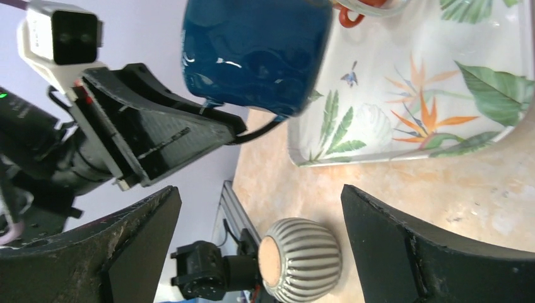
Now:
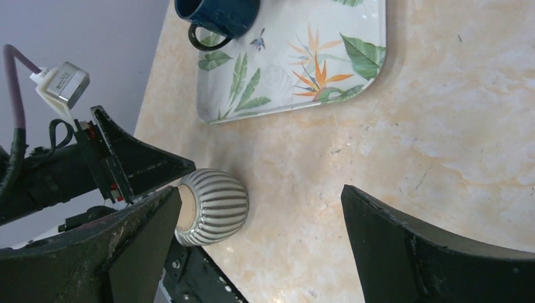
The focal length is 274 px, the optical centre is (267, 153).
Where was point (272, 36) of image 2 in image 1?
[365, 69]
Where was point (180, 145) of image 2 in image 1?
[274, 184]
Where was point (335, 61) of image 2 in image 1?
[450, 98]
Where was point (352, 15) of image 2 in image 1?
[475, 34]
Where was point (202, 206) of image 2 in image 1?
[287, 266]
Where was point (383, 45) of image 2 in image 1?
[529, 75]
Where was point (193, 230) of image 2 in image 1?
[280, 287]
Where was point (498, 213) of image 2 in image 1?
out of view
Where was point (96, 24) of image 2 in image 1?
hidden
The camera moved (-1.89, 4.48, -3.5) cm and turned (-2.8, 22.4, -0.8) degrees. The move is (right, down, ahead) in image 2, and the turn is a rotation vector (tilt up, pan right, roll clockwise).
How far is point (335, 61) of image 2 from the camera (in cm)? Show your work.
Same point in image 1: (450, 98)
Lens distortion: small
With the camera's turn undone = (450, 98) rotated by (2.8, -22.4, 0.8) degrees = (324, 95)
Parallax in y = 95 - 61 = 34 px
Pixels from centre = 95 - 153 = -58 px
Depth = (focal length * move down - pixels from centre * move ahead) / parallax = (274 * 4.48 - (-58) * (-3.5)) / 34 = (1227.52 - 203) / 34 = 1024.52 / 34 = 30.1 cm
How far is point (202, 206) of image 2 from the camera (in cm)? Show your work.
Same point in image 1: (287, 266)
Lens distortion: small
With the camera's turn undone = (287, 266) rotated by (2.8, -22.4, 0.8) degrees = (176, 255)
Parallax in y = 255 - 206 = 49 px
Pixels from centre = 255 - 153 = 102 px
Depth = (focal length * move down - pixels from centre * move ahead) / parallax = (274 * 4.48 - 102 * (-3.5)) / 49 = (1227.52 - (-357)) / 49 = 1584.52 / 49 = 32.3 cm
